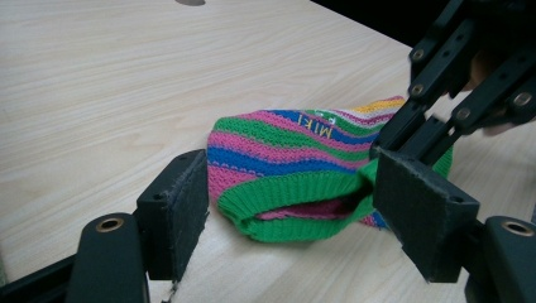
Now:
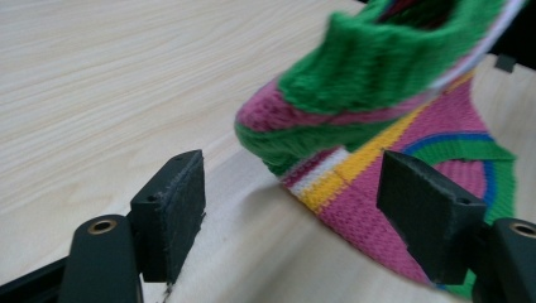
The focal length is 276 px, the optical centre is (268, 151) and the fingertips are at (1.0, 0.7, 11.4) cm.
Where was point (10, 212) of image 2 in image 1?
[94, 146]
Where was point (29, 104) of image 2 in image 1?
[103, 78]
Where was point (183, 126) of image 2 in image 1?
[218, 106]
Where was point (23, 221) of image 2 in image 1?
[102, 152]
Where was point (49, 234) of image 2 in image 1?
[121, 162]
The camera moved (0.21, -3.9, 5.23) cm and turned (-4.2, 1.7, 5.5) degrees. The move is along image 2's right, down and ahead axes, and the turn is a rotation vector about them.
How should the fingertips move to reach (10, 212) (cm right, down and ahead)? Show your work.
Same point in image 1: (94, 146)
Lens distortion: small
Corrected for the turn = (94, 146) rotated by (4.2, -1.7, -5.5) degrees = (81, 143)
Parallax in x = 81 - 10 = 71 px
Pixels from centre = 81 - 268 = -187 px
Depth = (focal length * move right - pixels from centre * move ahead) / parallax = (276 * 0.21 - (-187) * 5.23) / 71 = (57.96 - (-978.01)) / 71 = 1035.97 / 71 = 14.6 cm
Right of the camera ≈ -13.8 cm
Down from the camera ≈ 3.3 cm
Offset = (right, down, depth) - fingertips = (-13.8, 3.3, 14.6) - (1.0, 0.7, 11.4) = (-14.8, 2.6, 3.2) cm
If I closed now, would that point be between the fingertips? no
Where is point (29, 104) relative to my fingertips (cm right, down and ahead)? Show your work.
Same point in image 1: (103, 78)
Lens distortion: small
Corrected for the turn = (103, 78) rotated by (4.2, -1.7, -5.5) degrees = (81, 72)
Parallax in x = 81 - 29 = 52 px
Pixels from centre = 81 - 268 = -187 px
Depth = (focal length * move right - pixels from centre * move ahead) / parallax = (276 * 0.21 - (-187) * 5.23) / 52 = (57.96 - (-978.01)) / 52 = 1035.97 / 52 = 19.9 cm
Right of the camera ≈ -17.4 cm
Down from the camera ≈ -3.5 cm
Offset = (right, down, depth) - fingertips = (-17.4, -3.5, 19.9) - (1.0, 0.7, 11.4) = (-18.4, -4.2, 8.5) cm
If I closed now, would that point be between the fingertips? no
